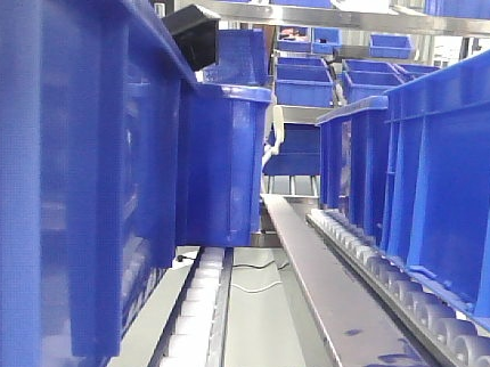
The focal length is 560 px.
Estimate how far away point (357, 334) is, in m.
0.36
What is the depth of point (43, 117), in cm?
16.4
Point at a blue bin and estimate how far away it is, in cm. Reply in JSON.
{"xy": [222, 116], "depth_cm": 58.8}
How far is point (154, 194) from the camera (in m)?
0.40
